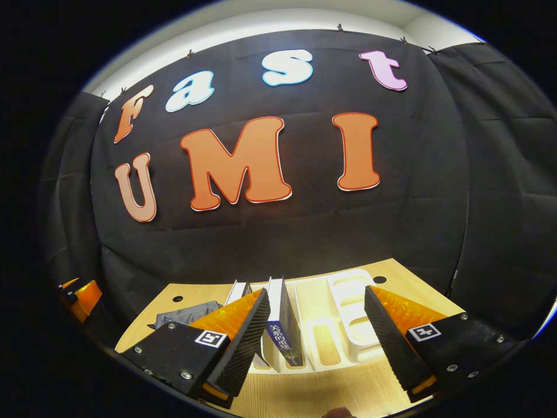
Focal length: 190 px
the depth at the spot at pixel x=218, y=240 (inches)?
about 24.9 inches
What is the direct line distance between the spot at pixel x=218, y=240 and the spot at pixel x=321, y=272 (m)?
about 0.409 metres
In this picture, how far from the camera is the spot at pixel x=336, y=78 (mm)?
about 443 millimetres
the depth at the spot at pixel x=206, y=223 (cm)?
about 60.9 centimetres
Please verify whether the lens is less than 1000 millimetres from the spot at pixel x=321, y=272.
yes
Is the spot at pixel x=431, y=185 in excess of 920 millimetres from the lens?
no
